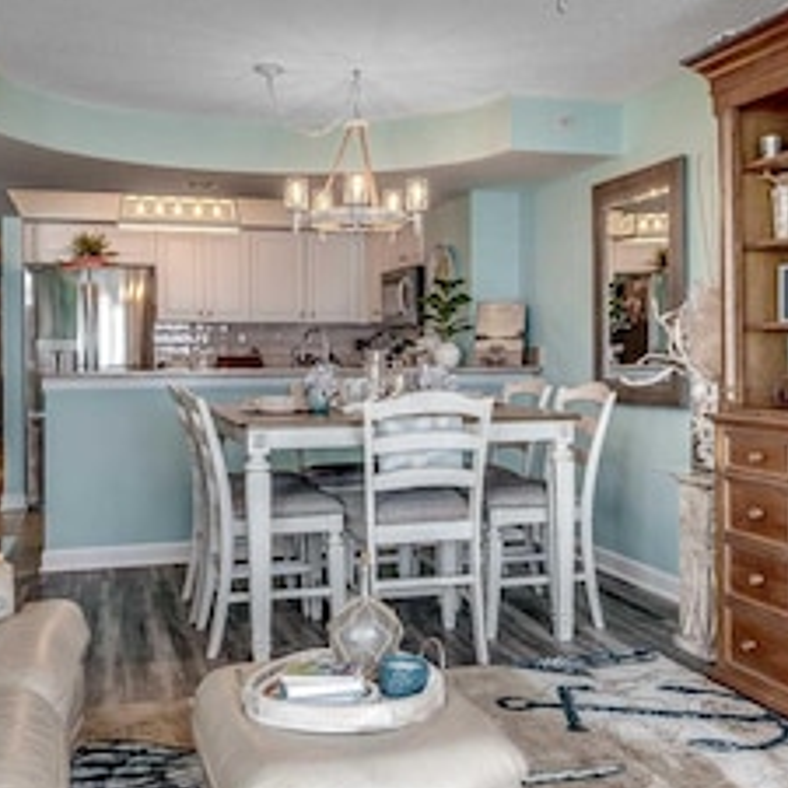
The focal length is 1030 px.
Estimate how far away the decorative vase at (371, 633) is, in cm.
231.4
